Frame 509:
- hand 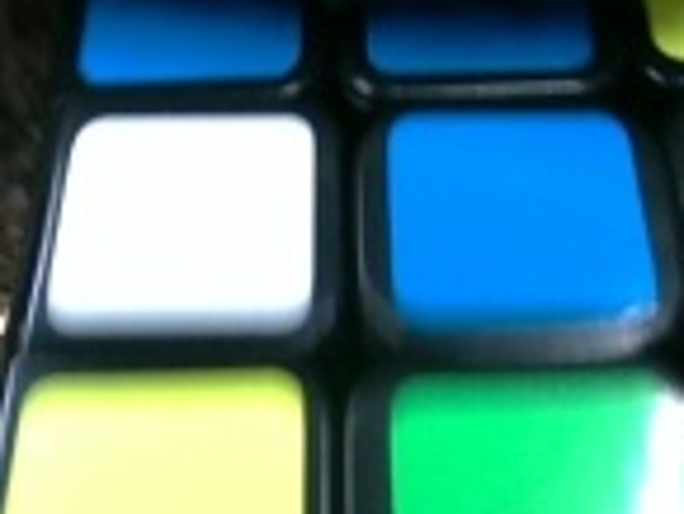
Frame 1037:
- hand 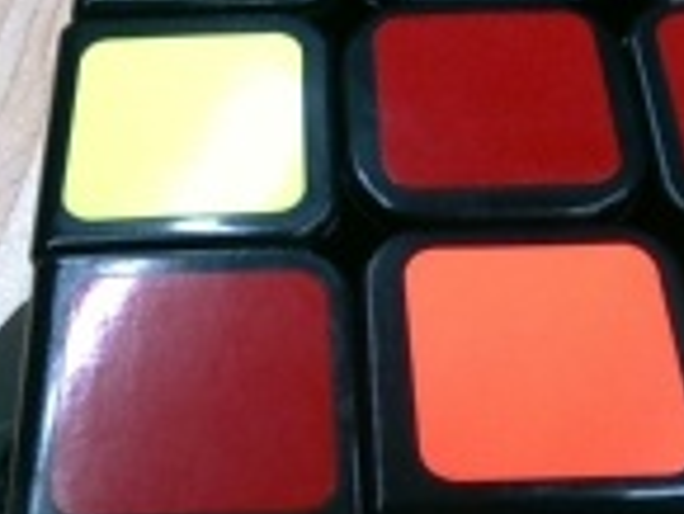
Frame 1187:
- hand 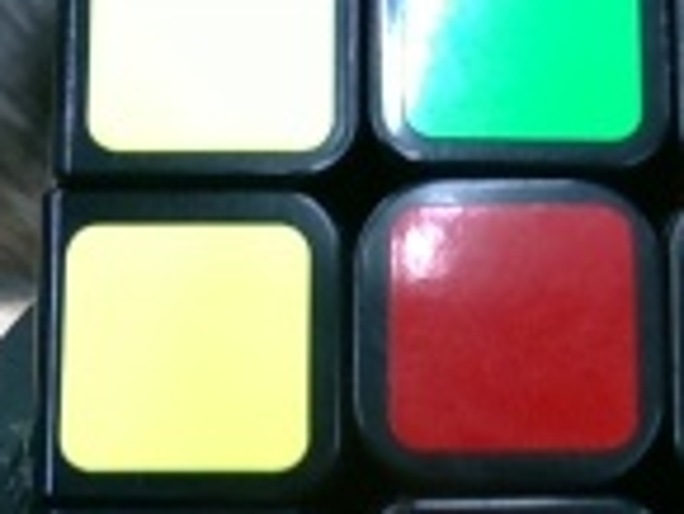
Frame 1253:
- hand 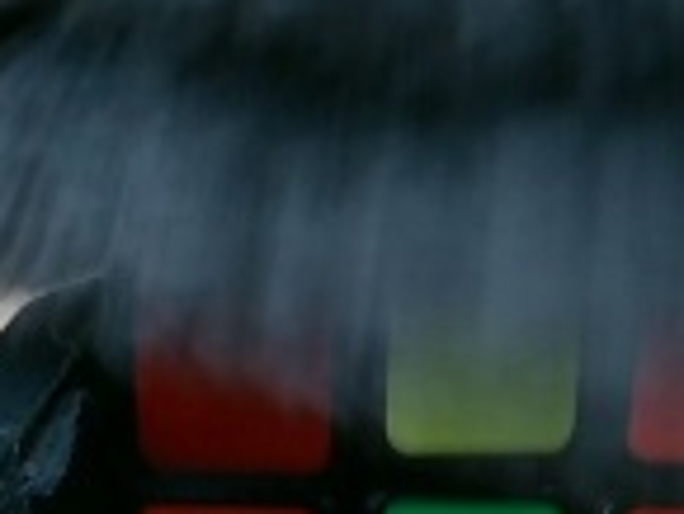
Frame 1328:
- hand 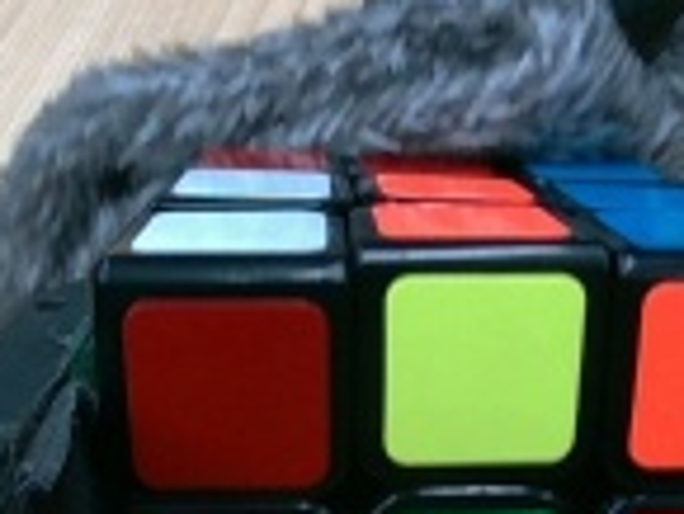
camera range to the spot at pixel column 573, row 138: 12.6 cm
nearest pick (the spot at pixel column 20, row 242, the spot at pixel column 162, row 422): the spot at pixel column 162, row 422
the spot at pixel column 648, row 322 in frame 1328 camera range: 7.5 cm
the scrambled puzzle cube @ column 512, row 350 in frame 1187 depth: 6.9 cm
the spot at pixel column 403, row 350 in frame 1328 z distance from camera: 7.5 cm
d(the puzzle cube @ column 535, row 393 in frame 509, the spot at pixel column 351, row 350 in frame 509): 1.3 cm
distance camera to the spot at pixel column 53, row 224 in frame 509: 7.5 cm
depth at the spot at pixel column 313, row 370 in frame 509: 6.9 cm
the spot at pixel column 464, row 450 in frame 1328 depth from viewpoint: 7.8 cm
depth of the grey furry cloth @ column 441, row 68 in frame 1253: 7.8 cm
